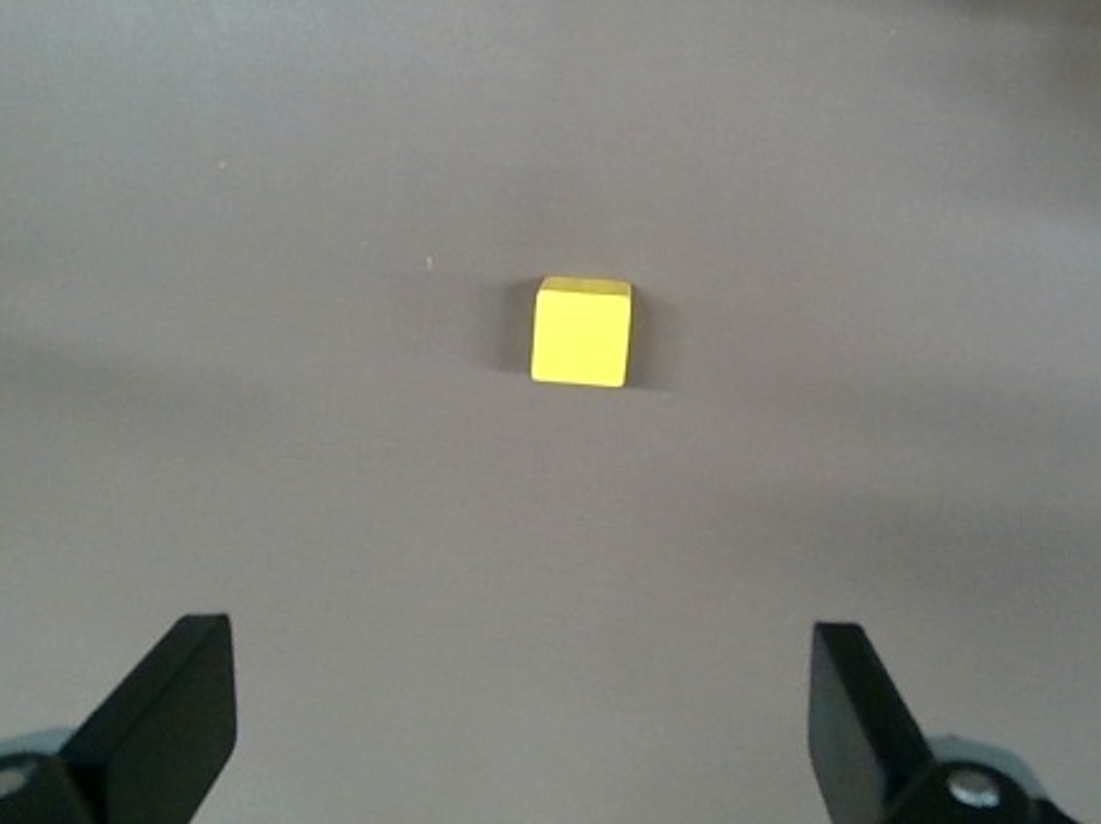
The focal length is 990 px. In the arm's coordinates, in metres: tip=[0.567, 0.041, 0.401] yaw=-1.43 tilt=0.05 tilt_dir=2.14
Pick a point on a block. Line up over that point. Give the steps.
Block: pixel (583, 331)
Where the gripper would land: (602, 309)
Error right in the image: about -0.011 m
Error up in the image: about -0.012 m
Image right, in the arm's axes = (cos(yaw), sin(yaw)) = (cos(-1.43), sin(-1.43)) = (0.140, -0.990)
Image up, in the arm's axes = (-sin(yaw), cos(yaw)) = (0.990, 0.140)
Move = error right * image right + error up * image up = -0.011 * (0.140, -0.990) + (-0.012) * (0.990, 0.140) = (-0.013, 0.009) m
New position = tip + move = (0.567, 0.041) + (-0.013, 0.009) = (0.554, 0.050) m
Length of the move = sqrt((-0.013)^2 + 0.009^2) = 0.016 m
Lined up already (within 0.02 m)? 0.016 < 0.02, so yes
